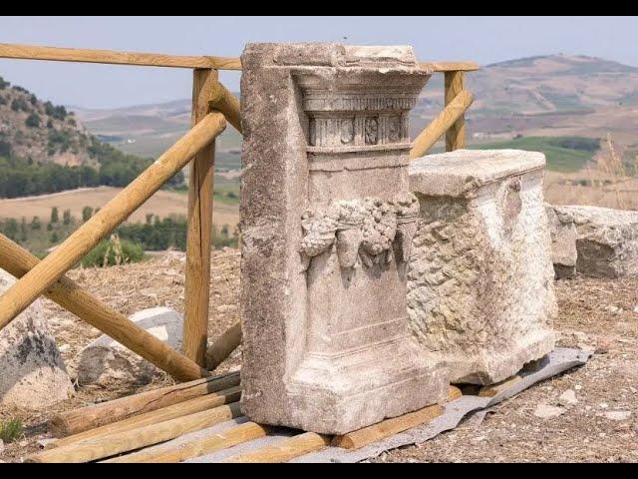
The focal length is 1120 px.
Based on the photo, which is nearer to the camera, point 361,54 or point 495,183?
point 361,54

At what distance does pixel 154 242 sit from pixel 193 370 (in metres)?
13.7

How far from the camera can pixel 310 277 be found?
17.6 feet

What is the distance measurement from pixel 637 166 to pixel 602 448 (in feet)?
24.9

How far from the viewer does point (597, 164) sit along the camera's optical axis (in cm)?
1273

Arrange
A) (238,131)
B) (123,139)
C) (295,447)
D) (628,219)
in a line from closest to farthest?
(295,447)
(238,131)
(628,219)
(123,139)

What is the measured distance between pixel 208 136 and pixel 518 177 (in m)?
1.85

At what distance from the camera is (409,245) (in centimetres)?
577

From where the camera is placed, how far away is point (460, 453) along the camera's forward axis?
17.7 ft

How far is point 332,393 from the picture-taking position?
5.22 m

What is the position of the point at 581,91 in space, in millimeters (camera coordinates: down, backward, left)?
(-6819, -51438, -12101)

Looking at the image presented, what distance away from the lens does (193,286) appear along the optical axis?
249 inches

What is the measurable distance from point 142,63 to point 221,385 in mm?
1790

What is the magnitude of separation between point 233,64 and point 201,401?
1827 mm

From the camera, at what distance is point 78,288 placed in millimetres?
5660

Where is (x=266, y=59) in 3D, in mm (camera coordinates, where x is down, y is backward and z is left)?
(-839, -5207, 244)

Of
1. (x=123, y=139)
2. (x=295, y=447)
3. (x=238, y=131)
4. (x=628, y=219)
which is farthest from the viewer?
(x=123, y=139)

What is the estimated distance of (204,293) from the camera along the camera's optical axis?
20.9ft

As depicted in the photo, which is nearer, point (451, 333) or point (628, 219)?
point (451, 333)

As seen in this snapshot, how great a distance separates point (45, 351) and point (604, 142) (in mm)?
8444

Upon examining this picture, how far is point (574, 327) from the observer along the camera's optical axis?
8.16 metres

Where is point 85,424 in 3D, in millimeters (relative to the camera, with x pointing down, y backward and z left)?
(887, -5355, 1121)

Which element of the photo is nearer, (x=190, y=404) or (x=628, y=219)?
(x=190, y=404)
